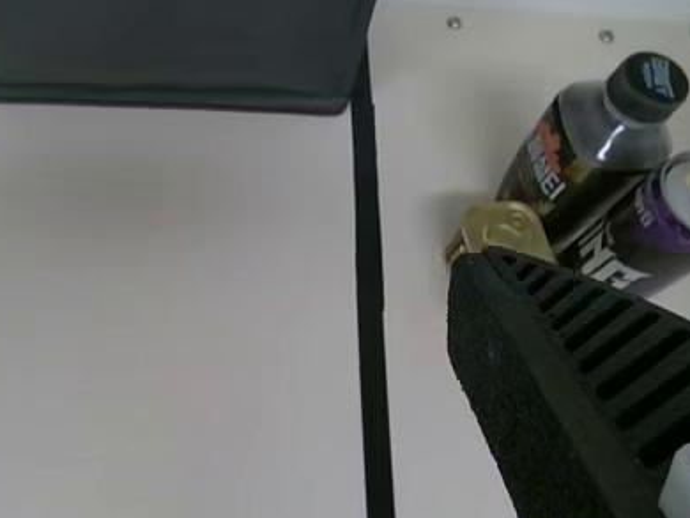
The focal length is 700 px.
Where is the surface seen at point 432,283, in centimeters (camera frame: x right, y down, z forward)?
(6.1, 1.7, 51.0)

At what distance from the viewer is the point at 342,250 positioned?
507 millimetres

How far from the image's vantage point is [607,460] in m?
0.074

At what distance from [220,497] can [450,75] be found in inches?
15.04

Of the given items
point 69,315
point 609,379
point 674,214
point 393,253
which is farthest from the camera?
point 393,253

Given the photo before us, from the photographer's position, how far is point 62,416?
1.390ft

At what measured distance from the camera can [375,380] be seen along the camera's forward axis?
0.473 m

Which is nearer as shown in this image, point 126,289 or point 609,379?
point 609,379

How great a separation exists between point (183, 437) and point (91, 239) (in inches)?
6.03

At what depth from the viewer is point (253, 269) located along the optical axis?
488 mm

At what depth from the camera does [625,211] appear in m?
0.420

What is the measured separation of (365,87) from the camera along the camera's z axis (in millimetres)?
572

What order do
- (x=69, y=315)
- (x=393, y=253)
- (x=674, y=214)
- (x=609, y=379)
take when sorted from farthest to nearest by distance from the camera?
(x=393, y=253) → (x=69, y=315) → (x=674, y=214) → (x=609, y=379)

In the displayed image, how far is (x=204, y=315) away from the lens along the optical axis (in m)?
0.468

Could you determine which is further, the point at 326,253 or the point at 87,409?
the point at 326,253

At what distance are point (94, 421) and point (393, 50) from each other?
382 mm

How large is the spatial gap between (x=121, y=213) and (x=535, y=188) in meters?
0.288

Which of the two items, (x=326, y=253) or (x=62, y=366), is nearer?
(x=62, y=366)

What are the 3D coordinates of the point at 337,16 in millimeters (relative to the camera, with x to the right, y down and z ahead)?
(-6, -161, 455)

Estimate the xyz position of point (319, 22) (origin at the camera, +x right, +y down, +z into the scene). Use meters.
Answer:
(-0.017, -0.158, 0.456)

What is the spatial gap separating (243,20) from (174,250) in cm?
16.4

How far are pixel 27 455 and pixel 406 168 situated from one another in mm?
336

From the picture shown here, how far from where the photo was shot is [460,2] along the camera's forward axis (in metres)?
0.623
